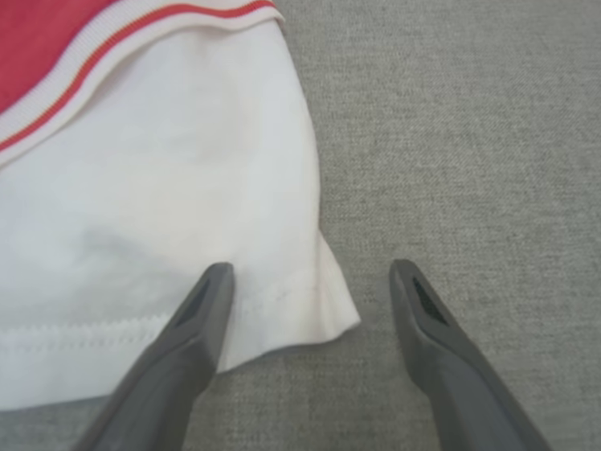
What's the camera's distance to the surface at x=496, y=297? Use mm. Roughly 94 mm.
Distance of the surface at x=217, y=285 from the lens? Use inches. Roughly 4 in.
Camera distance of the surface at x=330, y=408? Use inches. Roughly 3 in.
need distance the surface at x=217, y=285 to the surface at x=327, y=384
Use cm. Roughly 4 cm.
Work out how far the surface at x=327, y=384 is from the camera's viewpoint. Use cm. Roughly 9 cm.
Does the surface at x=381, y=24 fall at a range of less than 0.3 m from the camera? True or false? True.
